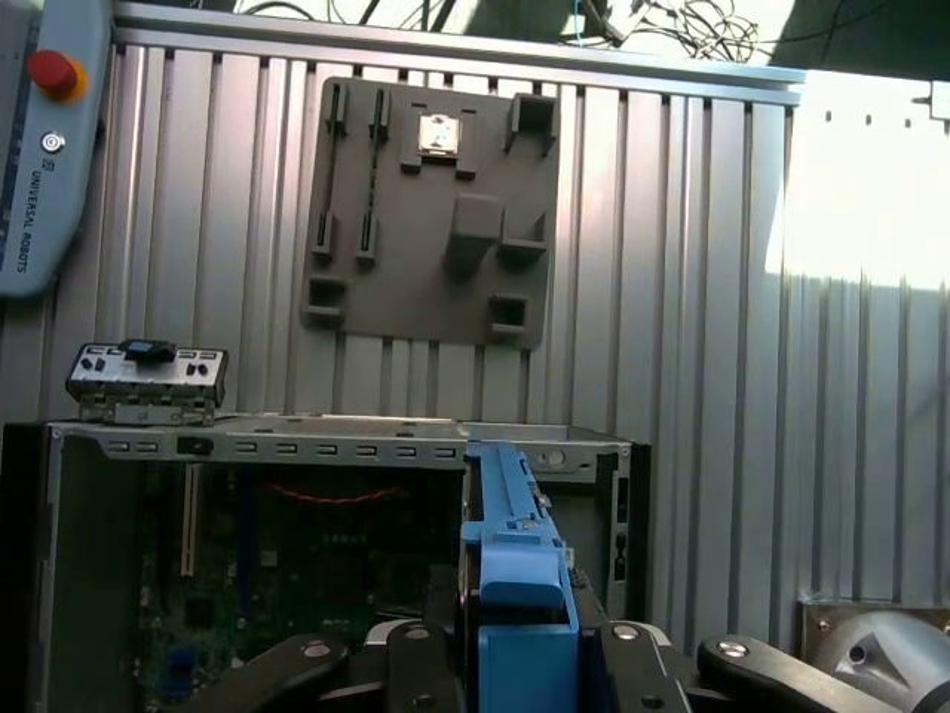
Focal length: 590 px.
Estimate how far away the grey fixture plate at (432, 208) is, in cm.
51.0
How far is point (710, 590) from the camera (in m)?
0.522
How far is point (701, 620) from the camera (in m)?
0.520
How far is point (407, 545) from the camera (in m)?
0.477
